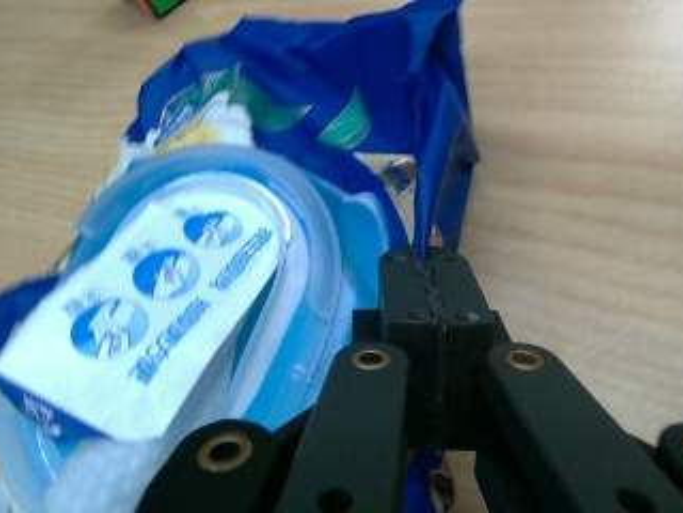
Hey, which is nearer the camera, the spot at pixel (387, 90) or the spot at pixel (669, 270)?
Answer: The spot at pixel (669, 270).
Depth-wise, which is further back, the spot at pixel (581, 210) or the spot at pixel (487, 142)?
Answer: The spot at pixel (487, 142).
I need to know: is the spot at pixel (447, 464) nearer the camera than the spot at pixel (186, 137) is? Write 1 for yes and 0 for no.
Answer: 1
